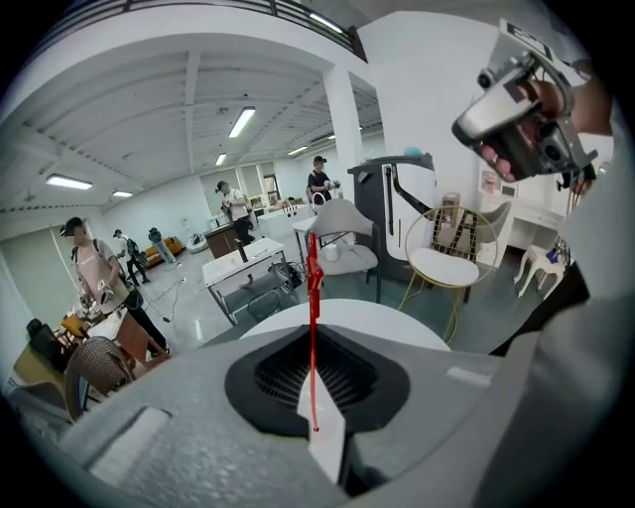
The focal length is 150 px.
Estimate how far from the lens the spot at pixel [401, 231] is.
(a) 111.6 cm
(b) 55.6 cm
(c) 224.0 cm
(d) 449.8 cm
(a) 111.6 cm

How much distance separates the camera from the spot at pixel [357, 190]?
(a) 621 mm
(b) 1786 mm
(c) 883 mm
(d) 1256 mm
(d) 1256 mm

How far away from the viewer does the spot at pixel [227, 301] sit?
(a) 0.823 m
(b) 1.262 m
(b) 1.262 m

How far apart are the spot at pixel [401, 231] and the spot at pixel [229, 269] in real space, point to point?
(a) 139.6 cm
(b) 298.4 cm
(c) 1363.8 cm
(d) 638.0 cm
(a) 139.6 cm

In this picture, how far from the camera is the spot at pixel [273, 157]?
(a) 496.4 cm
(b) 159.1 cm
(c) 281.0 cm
(a) 496.4 cm

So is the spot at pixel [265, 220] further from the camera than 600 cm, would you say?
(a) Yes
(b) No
(b) No

